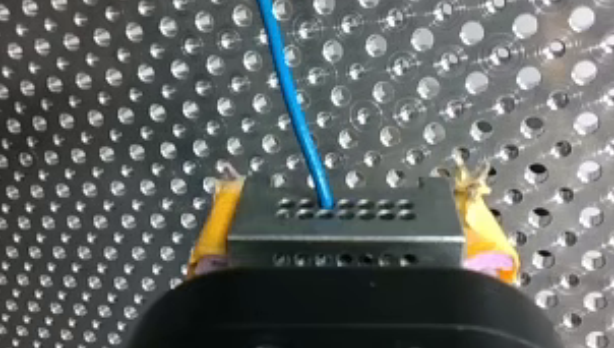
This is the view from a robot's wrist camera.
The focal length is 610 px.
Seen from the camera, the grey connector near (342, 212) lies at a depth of 4.4 inches.
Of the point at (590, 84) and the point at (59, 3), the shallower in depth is the point at (590, 84).
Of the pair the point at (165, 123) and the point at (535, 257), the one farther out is the point at (165, 123).
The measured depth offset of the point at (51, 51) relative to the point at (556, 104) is 3.6 inches.
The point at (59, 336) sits 16.5 inches from the camera.
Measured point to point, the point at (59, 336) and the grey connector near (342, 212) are 14.3 inches apart.
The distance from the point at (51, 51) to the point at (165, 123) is 2.8 inches.
